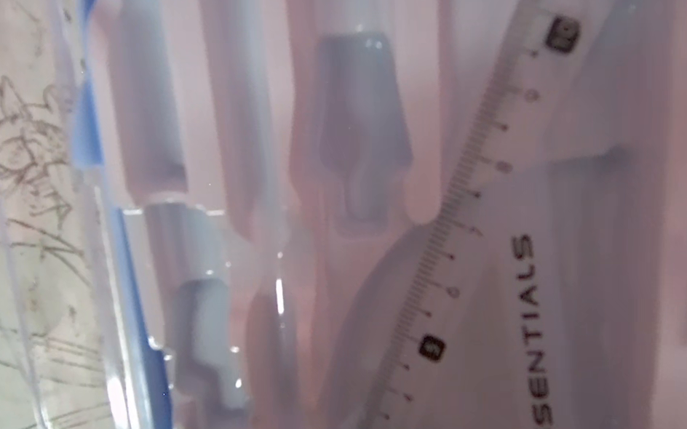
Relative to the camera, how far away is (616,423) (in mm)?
92

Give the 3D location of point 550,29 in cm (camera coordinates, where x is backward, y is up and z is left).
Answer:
(-8.2, 2.9, -3.4)

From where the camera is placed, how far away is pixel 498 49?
0.275 ft

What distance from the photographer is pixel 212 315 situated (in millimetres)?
101

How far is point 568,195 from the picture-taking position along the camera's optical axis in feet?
0.291

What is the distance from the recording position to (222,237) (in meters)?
0.090

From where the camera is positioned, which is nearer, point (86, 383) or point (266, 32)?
point (266, 32)

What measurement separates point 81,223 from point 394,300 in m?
0.065

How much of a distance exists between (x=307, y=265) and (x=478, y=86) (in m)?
0.043

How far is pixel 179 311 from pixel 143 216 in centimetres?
2.0

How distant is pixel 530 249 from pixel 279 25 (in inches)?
2.29

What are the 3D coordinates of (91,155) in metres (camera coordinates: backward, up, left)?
(-0.094, 0.011, 0.049)

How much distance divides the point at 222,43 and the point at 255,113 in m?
0.012

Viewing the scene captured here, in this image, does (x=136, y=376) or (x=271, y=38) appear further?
(x=136, y=376)

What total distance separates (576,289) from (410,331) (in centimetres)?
3.2

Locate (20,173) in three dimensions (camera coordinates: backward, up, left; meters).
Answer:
(-0.099, 0.008, 0.066)

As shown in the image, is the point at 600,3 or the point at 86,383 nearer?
the point at 600,3

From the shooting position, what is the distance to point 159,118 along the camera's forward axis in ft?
0.294

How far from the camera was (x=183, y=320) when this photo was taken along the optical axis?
0.100m

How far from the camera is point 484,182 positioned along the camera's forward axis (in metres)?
0.089

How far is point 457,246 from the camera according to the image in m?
0.093
